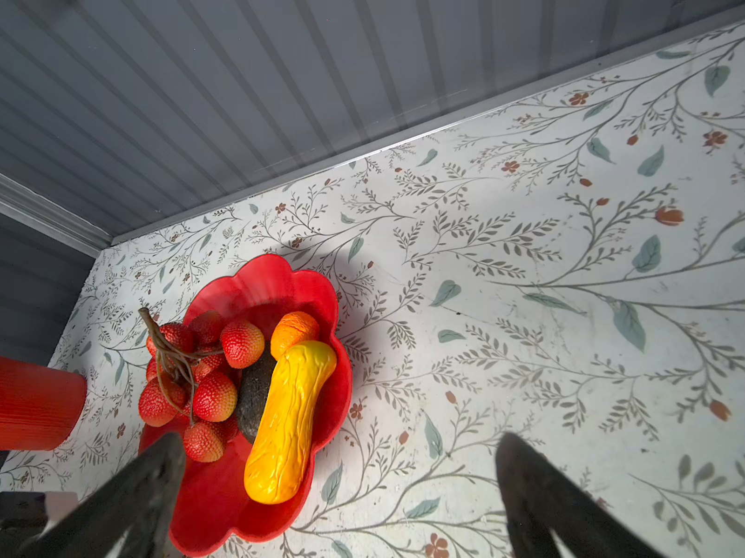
<question>Does the yellow-orange elongated fruit at (305, 367) measure narrower than 2 cm?
A: No
B: Yes</question>
<answer>A: No</answer>
<question>i want the yellow-orange elongated fruit at (305, 367) where the avocado at (259, 373) is. how far left/right, up/down and forward/back in camera terms?
A: 4.8 cm right / 1.7 cm down / 4.1 cm forward
B: 4.8 cm left / 1.7 cm down / 4.1 cm forward</question>
<answer>B: 4.8 cm left / 1.7 cm down / 4.1 cm forward</answer>
<question>Which is true of the yellow-orange elongated fruit at (305, 367) compared with the red flower-shaped fruit bowl at (265, 291): it is farther from the camera, or it is closer to the camera?
A: farther
B: closer</question>
<answer>B: closer</answer>
